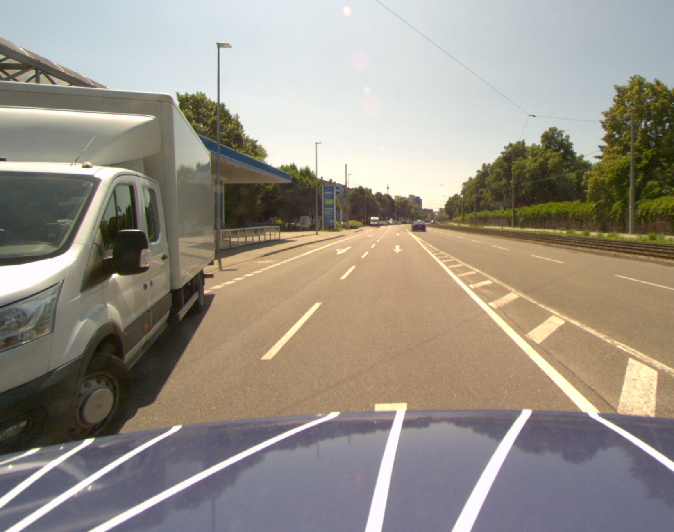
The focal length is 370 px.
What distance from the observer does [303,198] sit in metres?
62.1

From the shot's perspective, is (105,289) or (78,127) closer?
(105,289)

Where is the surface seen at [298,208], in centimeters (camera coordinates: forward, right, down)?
(6424, -581, -985)

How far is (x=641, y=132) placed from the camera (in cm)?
2873

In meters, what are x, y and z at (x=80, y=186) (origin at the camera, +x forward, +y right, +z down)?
(3.66, -2.18, -0.73)

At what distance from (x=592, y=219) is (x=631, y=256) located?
87.1 feet

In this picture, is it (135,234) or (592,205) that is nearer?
(135,234)

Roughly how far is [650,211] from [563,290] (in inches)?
1094

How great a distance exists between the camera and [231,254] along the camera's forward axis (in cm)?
1988

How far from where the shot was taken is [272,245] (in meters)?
25.4

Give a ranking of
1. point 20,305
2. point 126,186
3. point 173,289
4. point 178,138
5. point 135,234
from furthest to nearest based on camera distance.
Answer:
point 178,138 > point 173,289 > point 126,186 > point 135,234 > point 20,305

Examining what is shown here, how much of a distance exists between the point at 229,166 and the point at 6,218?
18.2 m

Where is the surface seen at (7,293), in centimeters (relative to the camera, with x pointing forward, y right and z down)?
(263, -190, 14)

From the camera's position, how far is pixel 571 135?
57.8 meters

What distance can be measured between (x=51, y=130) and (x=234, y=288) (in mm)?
6766

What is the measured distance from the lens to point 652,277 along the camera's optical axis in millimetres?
9037

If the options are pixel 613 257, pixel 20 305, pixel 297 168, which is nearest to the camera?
pixel 20 305

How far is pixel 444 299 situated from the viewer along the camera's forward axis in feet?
24.8

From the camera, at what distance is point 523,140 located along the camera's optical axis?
65.0 meters

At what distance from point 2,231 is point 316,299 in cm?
530

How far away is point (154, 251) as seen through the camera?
4969 mm

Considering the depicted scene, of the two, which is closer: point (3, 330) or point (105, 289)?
point (3, 330)

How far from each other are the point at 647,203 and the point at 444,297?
1189 inches
